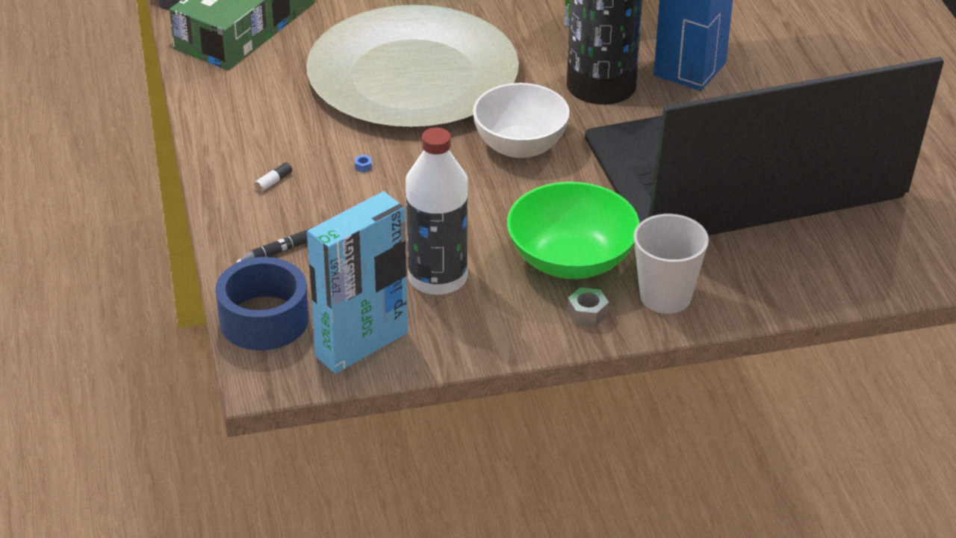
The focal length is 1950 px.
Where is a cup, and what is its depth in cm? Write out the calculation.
Location: (668, 261)
Opposite edges: (650, 309), (677, 215)
Size in pixels = √((677 - 650)² + (309 - 215)²) = 98 px
True size ≈ 10.6 cm
Depth = focal length × true size / size in pixels = 1950 × 10.6 / 98 = 210.9 cm
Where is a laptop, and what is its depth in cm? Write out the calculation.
Location: (774, 149)
Opposite edges: (611, 184), (925, 127)
Size in pixels = √((925 - 611)² + (184 - 127)²) = 319 px
True size ≈ 36.3 cm
Depth = focal length × true size / size in pixels = 1950 × 36.3 / 319 = 221.9 cm
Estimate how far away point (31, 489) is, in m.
2.993
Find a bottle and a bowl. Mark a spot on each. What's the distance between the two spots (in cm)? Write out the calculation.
Bottle: at (437, 217), depth ≈ 207.5 cm
Bowl: at (572, 229), depth ≈ 222.4 cm
Gap across the image ≈ 15.1 cm
Depth gap = 222.4 - 207.5 = 14.9 cm
Distance = √(gap across the image² + depth gap²) = √(15.1² + 14.9²) = 21.2 cm
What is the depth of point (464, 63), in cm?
247.5
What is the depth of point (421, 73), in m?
2.459
